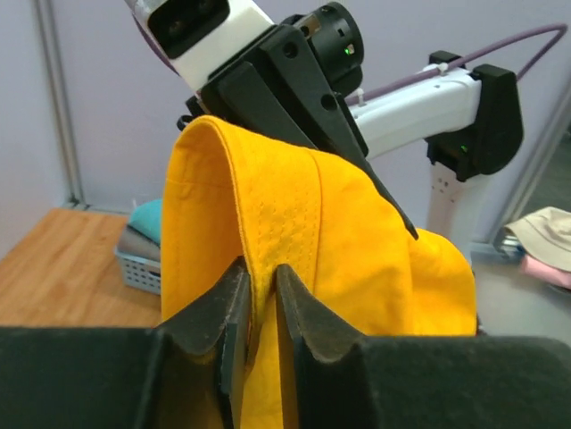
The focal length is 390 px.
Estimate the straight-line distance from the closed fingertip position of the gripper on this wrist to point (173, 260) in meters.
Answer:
0.039

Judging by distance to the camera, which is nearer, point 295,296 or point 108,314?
point 295,296

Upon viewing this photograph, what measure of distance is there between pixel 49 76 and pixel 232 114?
2.456 ft

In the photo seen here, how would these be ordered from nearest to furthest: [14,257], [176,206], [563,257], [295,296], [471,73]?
[295,296] → [176,206] → [471,73] → [14,257] → [563,257]

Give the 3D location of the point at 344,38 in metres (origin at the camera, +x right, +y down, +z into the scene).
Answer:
(0.044, -0.132, 0.293)

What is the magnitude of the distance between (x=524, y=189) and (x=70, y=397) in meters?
0.969

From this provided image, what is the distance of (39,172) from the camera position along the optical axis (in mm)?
771

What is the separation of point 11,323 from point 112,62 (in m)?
0.519

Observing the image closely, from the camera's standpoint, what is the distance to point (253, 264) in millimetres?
123

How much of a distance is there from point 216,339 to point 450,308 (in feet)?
0.589

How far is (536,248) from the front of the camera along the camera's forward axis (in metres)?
0.854

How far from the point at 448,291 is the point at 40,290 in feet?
2.190

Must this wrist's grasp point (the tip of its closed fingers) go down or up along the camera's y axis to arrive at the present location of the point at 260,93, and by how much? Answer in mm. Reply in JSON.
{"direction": "up", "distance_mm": 81}

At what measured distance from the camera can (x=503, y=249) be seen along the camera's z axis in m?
0.909

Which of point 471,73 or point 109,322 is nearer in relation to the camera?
point 471,73

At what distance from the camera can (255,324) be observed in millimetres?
123

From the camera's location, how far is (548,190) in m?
2.809

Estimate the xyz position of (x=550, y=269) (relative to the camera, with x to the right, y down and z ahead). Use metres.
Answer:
(0.559, 0.117, 0.838)

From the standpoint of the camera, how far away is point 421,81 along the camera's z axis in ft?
1.301

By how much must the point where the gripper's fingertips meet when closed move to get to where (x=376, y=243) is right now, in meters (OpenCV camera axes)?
(0.047, -0.008, 0.017)

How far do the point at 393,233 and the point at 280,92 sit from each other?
0.093 metres

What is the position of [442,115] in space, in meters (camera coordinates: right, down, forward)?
(0.156, -0.098, 0.393)

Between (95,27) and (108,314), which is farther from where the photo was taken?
(95,27)

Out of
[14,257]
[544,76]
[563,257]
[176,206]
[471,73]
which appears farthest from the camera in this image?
[563,257]

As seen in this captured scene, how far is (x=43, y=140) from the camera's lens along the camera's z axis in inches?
30.41

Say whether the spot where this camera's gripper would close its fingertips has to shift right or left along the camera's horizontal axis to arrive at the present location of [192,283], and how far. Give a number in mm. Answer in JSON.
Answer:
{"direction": "left", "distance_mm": 30}

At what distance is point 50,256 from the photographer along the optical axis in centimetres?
70.7
